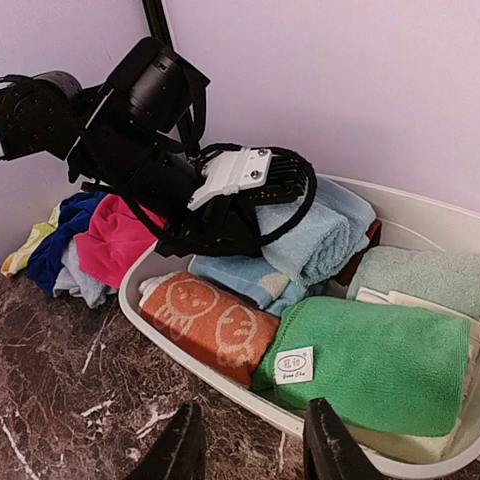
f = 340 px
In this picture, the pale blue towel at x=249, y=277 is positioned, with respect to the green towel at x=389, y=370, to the left.
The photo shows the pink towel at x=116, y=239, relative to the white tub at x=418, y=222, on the left.
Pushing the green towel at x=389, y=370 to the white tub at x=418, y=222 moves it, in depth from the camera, farther
